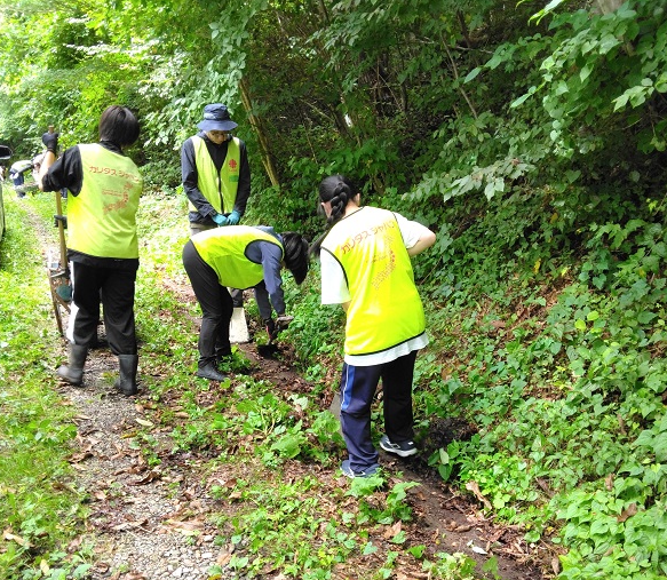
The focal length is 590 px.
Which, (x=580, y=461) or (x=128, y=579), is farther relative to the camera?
(x=580, y=461)

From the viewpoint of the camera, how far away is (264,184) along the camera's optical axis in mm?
10204

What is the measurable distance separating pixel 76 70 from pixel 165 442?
42.8 feet

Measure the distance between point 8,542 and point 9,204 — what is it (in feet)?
53.4

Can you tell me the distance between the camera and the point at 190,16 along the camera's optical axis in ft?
25.1

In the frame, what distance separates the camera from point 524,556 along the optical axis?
11.9 feet

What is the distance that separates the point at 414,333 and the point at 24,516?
2.62 meters

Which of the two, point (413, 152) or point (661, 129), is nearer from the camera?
point (661, 129)

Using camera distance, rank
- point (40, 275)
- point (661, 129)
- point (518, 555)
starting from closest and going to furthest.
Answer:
point (518, 555)
point (661, 129)
point (40, 275)

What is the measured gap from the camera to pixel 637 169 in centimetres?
521

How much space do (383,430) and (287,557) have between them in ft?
6.13

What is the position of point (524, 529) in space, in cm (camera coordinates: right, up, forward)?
(125, -156, 382)

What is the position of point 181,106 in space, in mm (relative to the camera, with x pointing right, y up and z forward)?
(-2091, 2515, 8060)

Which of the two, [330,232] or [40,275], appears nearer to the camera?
[330,232]

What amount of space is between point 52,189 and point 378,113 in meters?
4.88

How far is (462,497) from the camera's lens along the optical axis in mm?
4274

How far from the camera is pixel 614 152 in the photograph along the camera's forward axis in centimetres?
514

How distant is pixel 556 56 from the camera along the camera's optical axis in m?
3.78

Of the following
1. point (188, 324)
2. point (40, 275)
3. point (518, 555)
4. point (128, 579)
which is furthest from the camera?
point (40, 275)

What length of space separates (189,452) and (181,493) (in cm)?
54

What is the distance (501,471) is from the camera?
13.6ft

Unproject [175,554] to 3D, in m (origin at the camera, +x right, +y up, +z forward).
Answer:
(-0.88, -1.47, 3.25)

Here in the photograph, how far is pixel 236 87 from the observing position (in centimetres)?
678
